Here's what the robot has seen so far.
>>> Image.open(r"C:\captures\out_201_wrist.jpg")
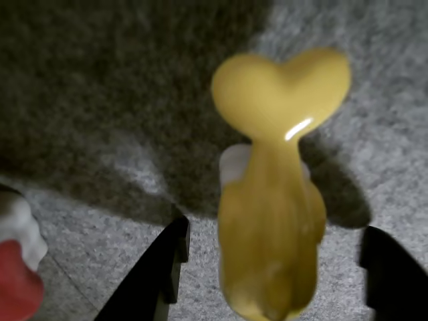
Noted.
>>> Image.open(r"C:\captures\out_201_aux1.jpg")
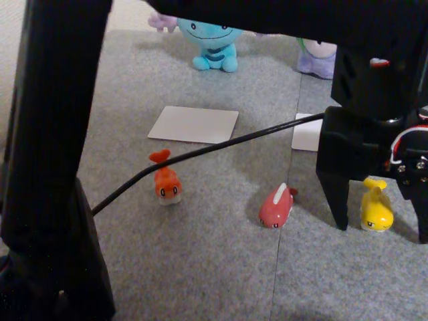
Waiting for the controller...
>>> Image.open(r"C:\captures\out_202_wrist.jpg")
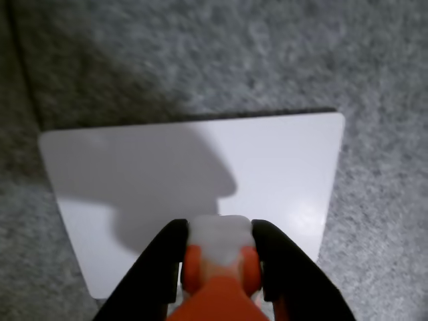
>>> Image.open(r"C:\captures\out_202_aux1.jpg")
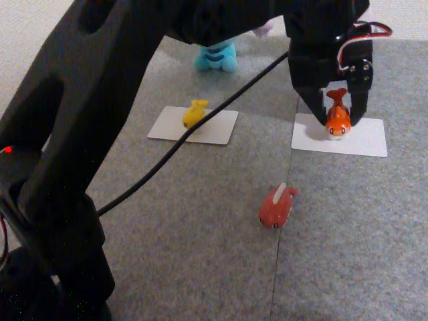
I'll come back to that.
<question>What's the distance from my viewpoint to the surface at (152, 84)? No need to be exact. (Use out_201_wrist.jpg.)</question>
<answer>9 cm.</answer>
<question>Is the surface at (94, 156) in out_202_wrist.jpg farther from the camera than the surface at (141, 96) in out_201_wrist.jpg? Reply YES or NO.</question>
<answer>YES.</answer>
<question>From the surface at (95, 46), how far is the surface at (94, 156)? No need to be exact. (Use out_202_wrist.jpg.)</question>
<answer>6 cm.</answer>
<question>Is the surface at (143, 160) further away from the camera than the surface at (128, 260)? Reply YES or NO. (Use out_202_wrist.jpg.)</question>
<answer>NO.</answer>
